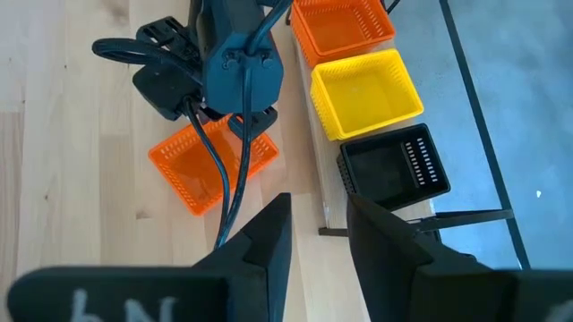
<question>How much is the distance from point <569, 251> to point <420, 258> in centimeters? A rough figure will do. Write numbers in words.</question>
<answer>Two hundred thirty-five centimetres</answer>
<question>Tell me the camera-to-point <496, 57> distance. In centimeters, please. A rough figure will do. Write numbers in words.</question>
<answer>One hundred eighty-seven centimetres</answer>
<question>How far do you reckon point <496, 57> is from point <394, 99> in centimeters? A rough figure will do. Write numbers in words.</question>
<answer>One hundred ninety-two centimetres</answer>
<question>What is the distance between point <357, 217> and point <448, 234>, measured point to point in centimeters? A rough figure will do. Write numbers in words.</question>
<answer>One hundred sixty-six centimetres</answer>
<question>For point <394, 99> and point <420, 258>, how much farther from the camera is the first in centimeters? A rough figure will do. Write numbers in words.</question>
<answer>Forty-three centimetres</answer>
